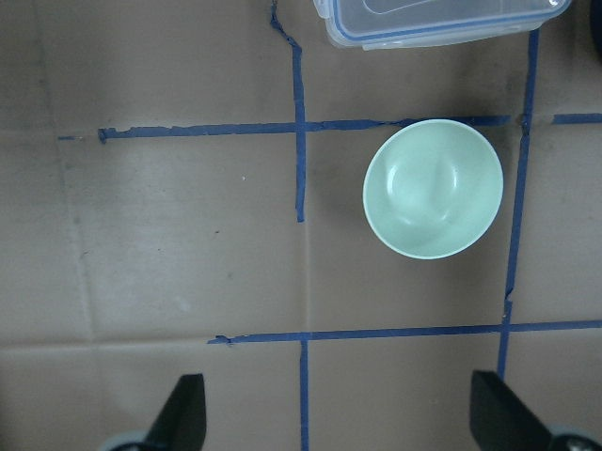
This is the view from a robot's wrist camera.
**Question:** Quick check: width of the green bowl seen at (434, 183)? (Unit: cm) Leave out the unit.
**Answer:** 13.2

